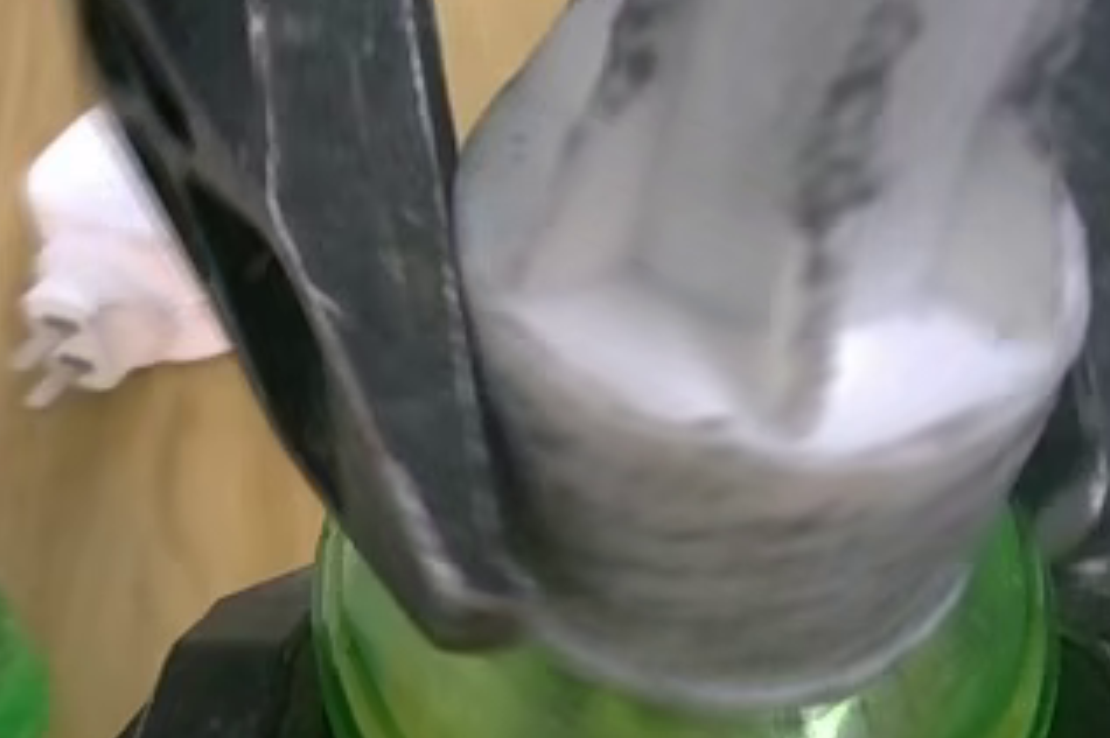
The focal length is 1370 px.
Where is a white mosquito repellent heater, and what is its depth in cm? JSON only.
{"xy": [120, 274], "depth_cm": 31.9}
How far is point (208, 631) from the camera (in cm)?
7.5
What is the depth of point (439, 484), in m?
0.064
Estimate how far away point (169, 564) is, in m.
0.311
